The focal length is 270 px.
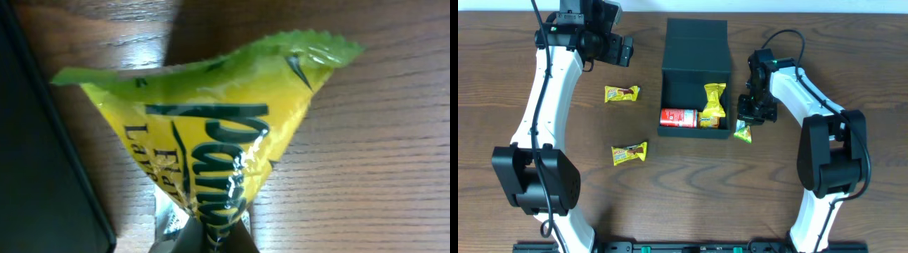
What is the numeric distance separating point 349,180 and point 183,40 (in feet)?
0.265

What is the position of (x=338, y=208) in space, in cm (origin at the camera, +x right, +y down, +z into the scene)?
(4.7, 3.4, 11.6)

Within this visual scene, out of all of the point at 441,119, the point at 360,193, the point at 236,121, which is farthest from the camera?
the point at 360,193

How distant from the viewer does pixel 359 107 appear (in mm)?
90

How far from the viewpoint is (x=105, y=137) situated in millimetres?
103

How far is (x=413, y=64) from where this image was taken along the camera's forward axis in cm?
8.1

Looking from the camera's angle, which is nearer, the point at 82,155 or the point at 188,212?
the point at 188,212

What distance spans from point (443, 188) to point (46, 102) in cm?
15.0

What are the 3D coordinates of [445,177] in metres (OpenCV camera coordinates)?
(0.081, 0.019, 0.104)

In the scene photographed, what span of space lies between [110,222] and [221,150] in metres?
0.096

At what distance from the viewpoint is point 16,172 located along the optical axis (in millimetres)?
79

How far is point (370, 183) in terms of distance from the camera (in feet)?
0.353

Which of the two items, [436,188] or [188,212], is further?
[436,188]

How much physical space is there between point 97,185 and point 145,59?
65 mm

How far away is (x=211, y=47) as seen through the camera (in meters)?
0.082

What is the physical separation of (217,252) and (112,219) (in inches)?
3.35

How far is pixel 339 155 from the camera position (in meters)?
0.101

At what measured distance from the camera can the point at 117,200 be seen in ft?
0.400

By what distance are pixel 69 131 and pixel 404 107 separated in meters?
0.119

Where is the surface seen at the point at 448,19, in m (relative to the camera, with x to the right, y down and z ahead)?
(0.059, -0.028, 0.075)

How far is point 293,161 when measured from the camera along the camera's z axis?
0.104m

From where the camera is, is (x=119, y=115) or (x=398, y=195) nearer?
(x=119, y=115)

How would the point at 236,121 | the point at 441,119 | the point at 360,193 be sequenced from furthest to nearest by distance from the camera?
1. the point at 360,193
2. the point at 441,119
3. the point at 236,121
